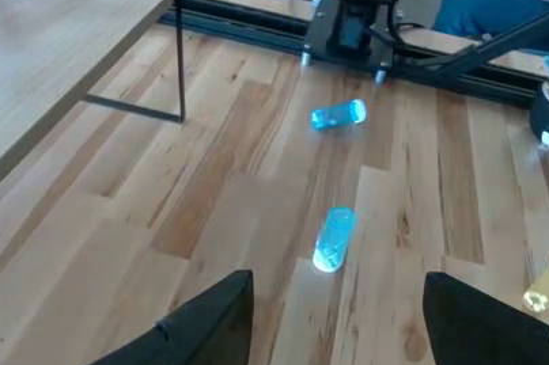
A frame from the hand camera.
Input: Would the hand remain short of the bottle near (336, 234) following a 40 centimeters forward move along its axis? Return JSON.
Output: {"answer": false}
